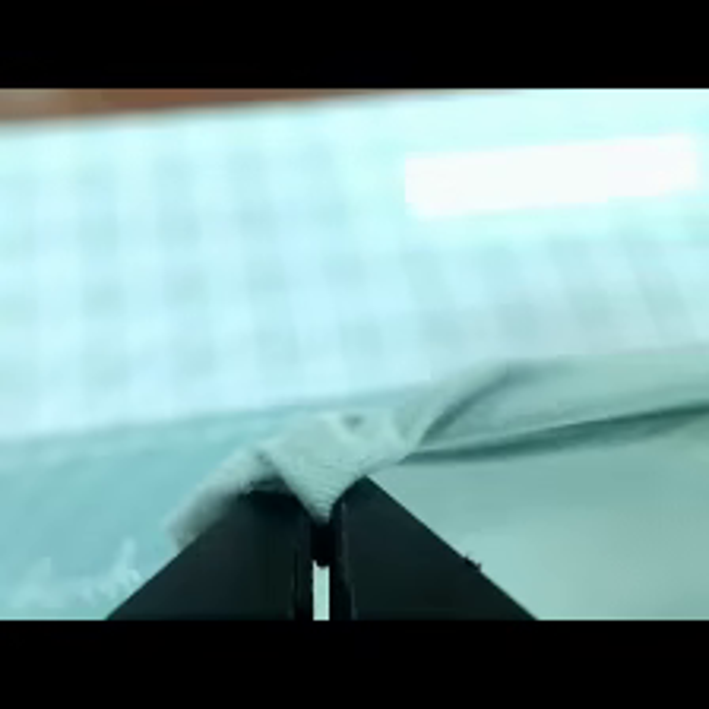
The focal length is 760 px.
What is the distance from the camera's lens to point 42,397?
66.4 cm

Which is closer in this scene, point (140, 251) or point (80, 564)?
point (80, 564)

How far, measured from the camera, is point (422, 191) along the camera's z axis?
2.647 ft

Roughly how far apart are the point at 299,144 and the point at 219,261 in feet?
0.567

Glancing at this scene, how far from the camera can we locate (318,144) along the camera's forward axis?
823mm

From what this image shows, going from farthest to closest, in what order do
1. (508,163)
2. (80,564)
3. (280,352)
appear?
(508,163)
(280,352)
(80,564)

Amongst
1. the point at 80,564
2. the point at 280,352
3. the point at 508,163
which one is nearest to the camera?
the point at 80,564

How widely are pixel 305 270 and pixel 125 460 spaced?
0.253 meters

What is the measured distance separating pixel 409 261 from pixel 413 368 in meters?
0.122

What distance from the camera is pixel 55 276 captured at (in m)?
0.721

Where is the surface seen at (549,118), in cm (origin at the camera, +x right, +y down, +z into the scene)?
(24.8, -28.2, 86.2)

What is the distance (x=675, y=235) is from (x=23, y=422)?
67.3 centimetres

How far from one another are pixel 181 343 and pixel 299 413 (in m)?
0.127

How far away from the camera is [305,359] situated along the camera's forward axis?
70.3cm

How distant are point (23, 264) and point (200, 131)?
23.6 cm

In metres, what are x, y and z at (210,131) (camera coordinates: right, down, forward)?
(-0.129, -0.253, 0.816)

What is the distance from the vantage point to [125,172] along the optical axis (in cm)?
78.2

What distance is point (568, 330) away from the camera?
74.0 cm

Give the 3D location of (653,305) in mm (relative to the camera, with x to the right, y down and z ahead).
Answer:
(324, -62, 762)

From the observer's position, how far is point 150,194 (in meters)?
0.773

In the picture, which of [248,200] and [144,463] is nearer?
[144,463]

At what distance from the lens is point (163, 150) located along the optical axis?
799 millimetres

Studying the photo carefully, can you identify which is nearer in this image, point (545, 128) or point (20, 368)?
point (20, 368)
